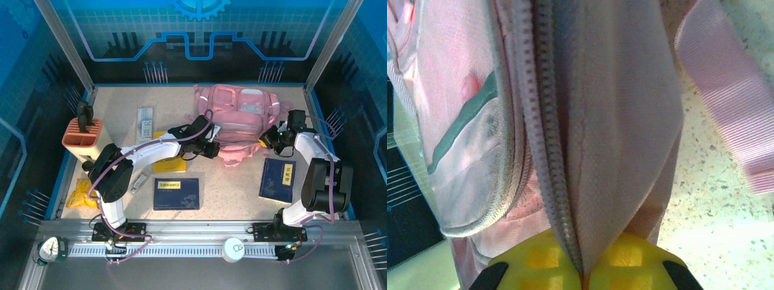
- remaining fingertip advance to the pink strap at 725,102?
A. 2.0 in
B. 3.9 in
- A
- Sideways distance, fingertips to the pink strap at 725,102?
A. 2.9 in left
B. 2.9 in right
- B
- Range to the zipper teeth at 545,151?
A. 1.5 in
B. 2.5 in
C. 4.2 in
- B
